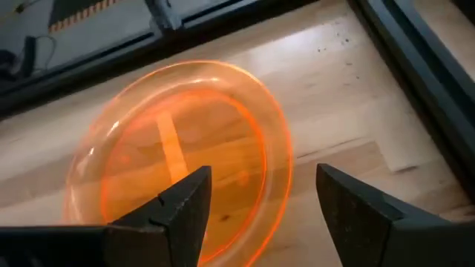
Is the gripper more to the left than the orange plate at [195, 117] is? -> no
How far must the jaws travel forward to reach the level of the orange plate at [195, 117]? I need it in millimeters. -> 71 mm
